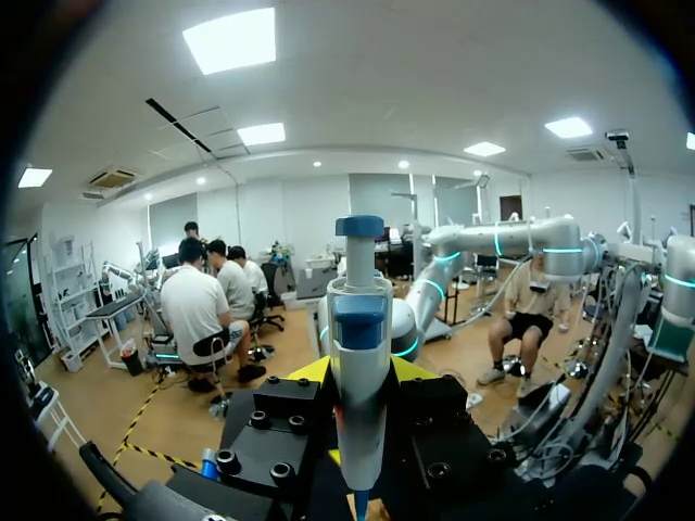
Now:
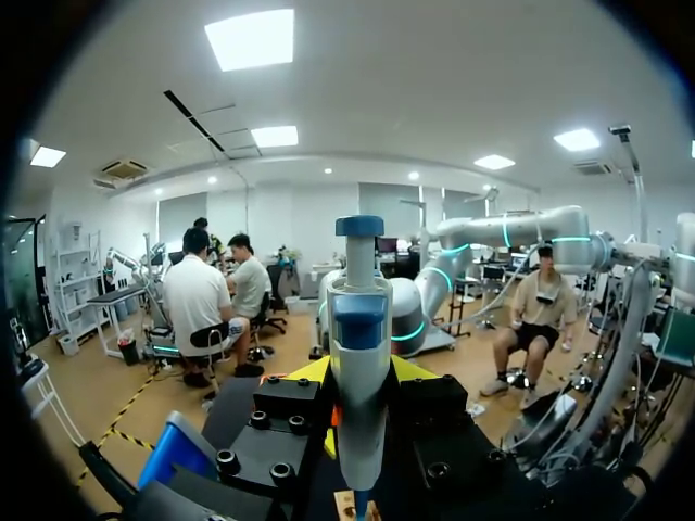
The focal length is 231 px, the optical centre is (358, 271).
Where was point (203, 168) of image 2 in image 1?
[191, 170]
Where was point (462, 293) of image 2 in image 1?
[456, 280]
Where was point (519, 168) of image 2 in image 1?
[511, 155]
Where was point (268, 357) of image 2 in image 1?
[269, 356]
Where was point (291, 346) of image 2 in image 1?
[290, 343]
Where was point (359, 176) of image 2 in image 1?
[349, 167]
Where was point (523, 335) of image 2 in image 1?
[517, 325]
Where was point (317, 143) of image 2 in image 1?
[305, 138]
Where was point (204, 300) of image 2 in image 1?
[203, 309]
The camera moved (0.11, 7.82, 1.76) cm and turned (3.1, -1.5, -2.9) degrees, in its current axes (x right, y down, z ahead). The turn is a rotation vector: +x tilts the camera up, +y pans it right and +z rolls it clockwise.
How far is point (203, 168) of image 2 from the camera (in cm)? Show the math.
In image 1: (191, 170)
Lens distortion: too large to triangulate
Estimated depth ≈ 295.3 cm
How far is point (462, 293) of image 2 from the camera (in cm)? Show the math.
In image 1: (456, 280)
Lens distortion: too large to triangulate
Estimated depth ≈ 437.5 cm
